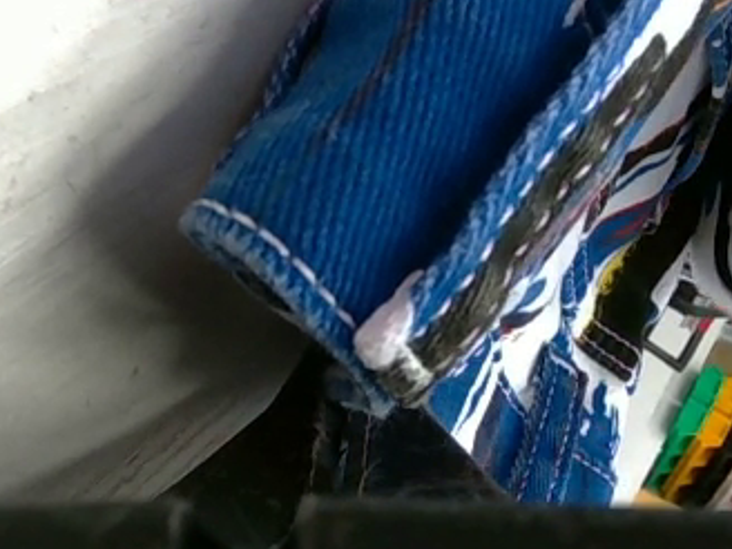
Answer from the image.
Could you estimate how far the waistband fabric @ (456, 54) is from the camera?
A) 2.9in
B) 22.0in
C) 5.7in
D) 11.2in

A

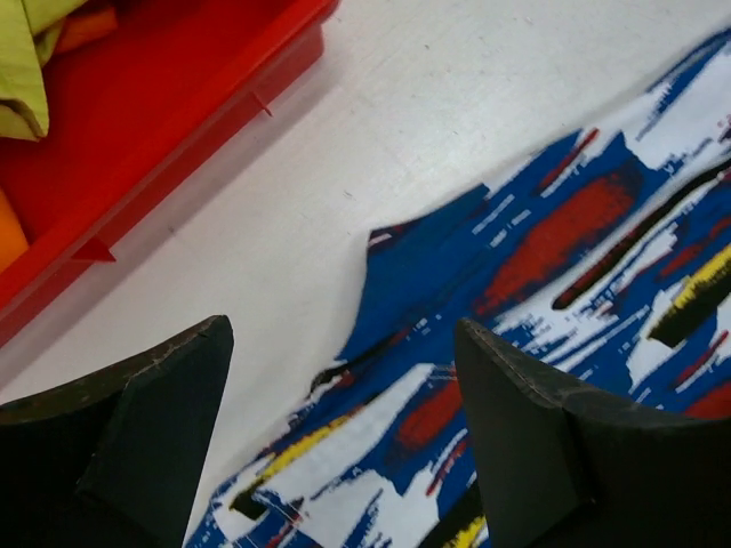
Could you estimate how far the trousers @ (548, 252) is from the camera?
A) 18.5in
B) 10.6in

B

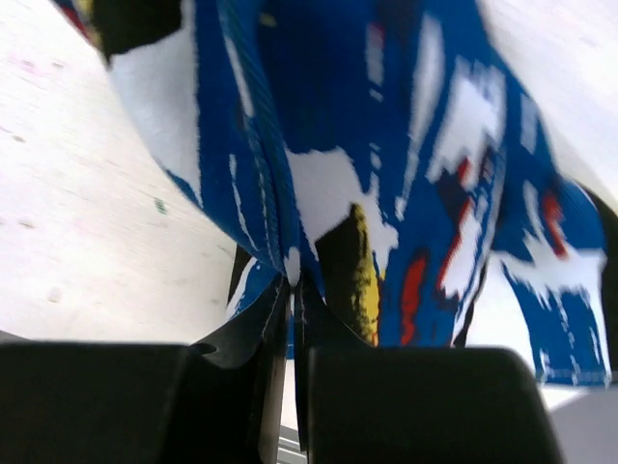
Could you estimate how far the surface at (145, 281) is from the camera?
A) 13.2in
B) 7.9in
C) 4.8in
D) 2.9in

B

